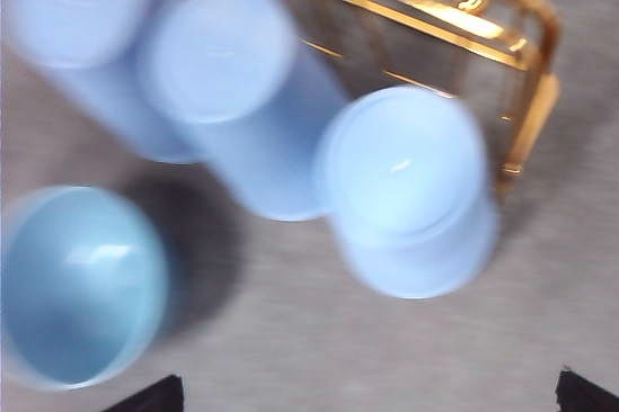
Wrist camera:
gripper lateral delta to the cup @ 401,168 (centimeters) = right 1
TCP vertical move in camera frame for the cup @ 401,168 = up
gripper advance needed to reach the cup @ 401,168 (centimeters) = 7
